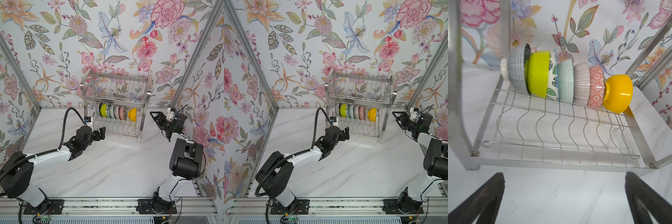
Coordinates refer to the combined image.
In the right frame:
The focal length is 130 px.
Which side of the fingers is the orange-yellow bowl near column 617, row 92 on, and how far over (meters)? 0.144 m to the right
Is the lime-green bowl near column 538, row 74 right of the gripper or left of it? left
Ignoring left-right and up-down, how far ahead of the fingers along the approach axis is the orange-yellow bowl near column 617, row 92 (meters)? 0.255 m
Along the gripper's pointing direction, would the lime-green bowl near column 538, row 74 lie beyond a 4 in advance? yep
